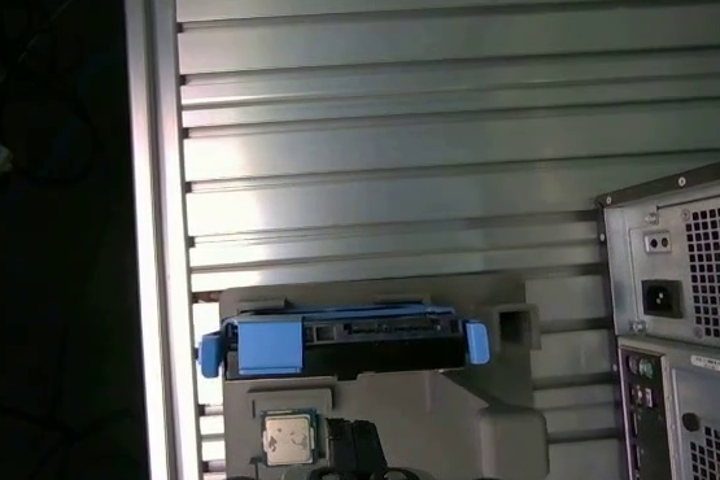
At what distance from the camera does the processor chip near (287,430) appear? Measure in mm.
343 millimeters

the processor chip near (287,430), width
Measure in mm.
35 millimeters

